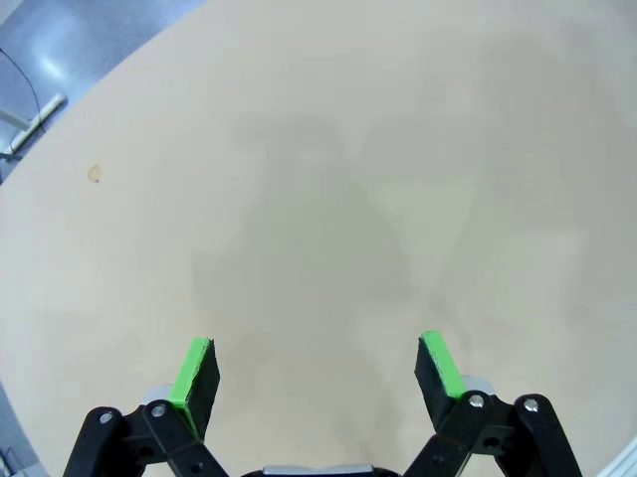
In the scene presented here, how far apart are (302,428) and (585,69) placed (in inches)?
16.22

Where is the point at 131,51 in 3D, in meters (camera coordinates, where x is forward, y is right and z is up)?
(1.347, -0.853, 0.897)

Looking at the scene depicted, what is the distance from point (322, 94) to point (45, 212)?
295 mm

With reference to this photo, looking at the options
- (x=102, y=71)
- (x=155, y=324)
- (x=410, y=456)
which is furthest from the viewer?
(x=102, y=71)

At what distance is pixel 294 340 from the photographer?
25.3 cm

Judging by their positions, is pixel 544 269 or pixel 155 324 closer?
pixel 544 269

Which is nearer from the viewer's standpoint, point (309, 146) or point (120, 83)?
point (309, 146)

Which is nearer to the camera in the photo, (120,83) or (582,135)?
(582,135)

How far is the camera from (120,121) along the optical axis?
0.29m

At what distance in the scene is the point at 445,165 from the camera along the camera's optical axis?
255 millimetres

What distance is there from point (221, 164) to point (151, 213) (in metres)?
0.07

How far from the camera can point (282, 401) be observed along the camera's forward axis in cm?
24.9

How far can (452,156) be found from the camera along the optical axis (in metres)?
0.26

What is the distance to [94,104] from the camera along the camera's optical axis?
30.2 centimetres

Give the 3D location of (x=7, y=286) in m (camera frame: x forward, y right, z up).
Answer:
(0.293, -0.343, -0.046)

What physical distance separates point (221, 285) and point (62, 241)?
17.8 cm

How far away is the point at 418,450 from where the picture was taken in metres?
0.23

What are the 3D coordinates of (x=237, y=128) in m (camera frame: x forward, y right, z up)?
(0.278, -0.064, 0.094)

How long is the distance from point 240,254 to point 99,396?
0.627 feet

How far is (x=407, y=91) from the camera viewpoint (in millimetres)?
265

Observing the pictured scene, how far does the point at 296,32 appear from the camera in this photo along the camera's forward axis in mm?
284

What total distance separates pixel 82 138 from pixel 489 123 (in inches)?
14.78

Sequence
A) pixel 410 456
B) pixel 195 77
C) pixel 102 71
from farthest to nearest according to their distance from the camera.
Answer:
pixel 102 71 > pixel 195 77 > pixel 410 456
